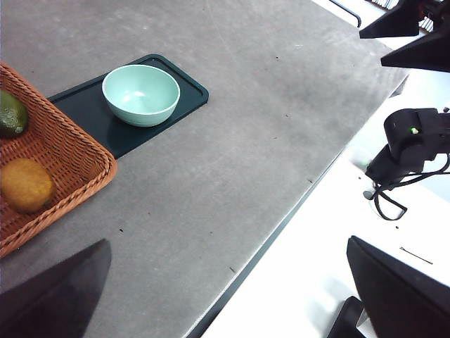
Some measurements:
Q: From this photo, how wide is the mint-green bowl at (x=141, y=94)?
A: 12.1cm
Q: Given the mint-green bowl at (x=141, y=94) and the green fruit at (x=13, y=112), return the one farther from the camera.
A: the mint-green bowl
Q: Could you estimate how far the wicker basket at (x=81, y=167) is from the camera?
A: 44.5cm
